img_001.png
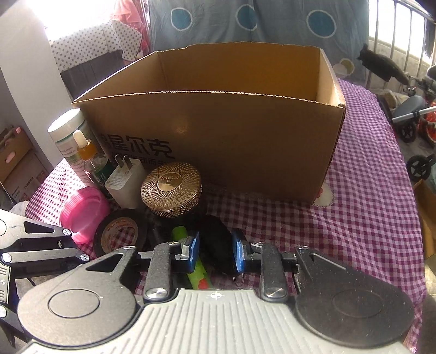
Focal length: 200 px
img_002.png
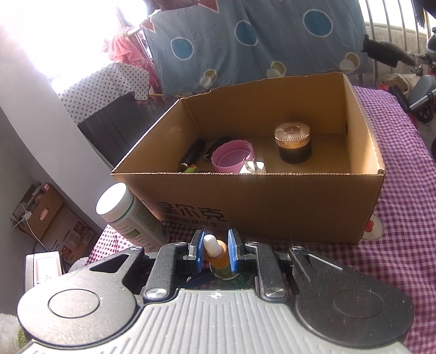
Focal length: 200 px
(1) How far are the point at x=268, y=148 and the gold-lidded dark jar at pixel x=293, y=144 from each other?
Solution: 7.2 centimetres
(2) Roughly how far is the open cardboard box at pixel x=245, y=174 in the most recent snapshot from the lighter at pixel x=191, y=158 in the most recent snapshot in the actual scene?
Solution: 23.1 centimetres
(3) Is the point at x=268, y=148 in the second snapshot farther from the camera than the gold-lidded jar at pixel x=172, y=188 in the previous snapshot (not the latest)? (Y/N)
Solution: Y
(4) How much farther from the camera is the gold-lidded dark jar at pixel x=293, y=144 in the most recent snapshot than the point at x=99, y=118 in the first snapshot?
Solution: 5.7 centimetres
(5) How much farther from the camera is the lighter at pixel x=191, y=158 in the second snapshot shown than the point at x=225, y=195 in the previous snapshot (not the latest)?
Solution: 16.4 centimetres
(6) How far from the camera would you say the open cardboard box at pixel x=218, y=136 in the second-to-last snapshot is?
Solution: 15.9 centimetres
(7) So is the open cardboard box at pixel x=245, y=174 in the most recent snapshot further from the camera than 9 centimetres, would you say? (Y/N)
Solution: Y
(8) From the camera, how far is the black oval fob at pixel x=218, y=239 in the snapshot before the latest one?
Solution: 15.8 centimetres
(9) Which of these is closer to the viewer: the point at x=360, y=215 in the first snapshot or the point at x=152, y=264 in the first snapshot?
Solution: the point at x=152, y=264 in the first snapshot
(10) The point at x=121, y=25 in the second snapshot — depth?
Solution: 136.0 centimetres
